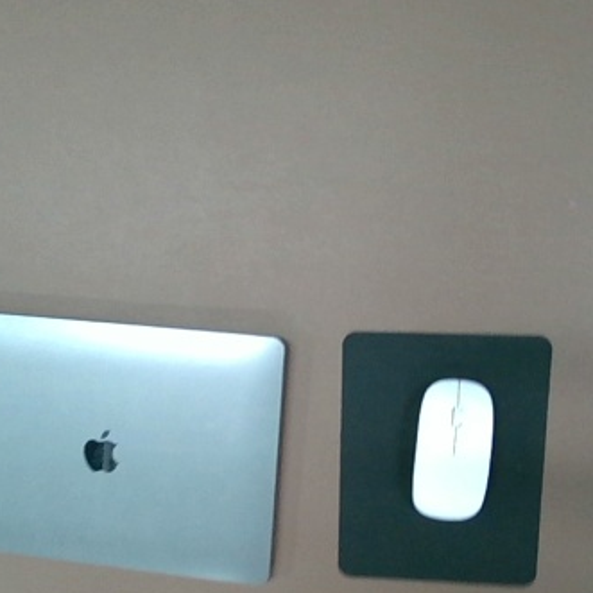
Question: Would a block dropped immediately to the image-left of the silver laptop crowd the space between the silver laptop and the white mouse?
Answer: no

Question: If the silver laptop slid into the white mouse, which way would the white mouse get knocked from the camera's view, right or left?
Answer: right

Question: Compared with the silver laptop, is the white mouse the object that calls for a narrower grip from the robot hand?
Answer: yes

